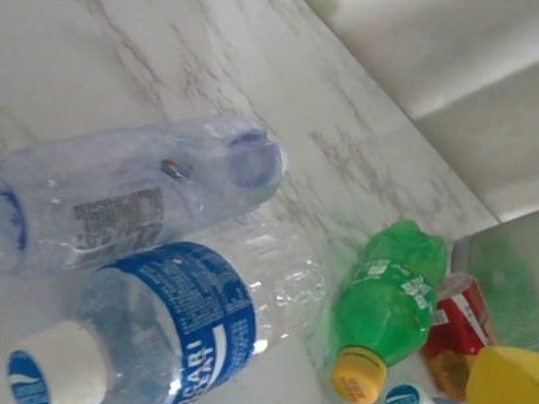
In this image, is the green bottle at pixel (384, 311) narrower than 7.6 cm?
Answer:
yes
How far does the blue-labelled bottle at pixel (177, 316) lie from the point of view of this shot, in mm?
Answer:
185
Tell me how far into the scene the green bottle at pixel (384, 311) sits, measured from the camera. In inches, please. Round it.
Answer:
13
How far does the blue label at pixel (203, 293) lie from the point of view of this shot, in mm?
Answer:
198
